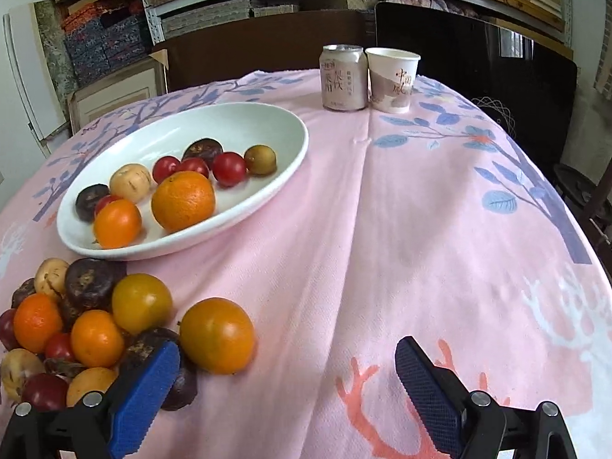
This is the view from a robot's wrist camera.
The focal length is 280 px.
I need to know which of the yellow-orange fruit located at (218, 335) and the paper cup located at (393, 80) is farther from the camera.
the paper cup
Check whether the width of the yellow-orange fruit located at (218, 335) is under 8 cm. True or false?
true
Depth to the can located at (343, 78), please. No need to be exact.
about 30 cm
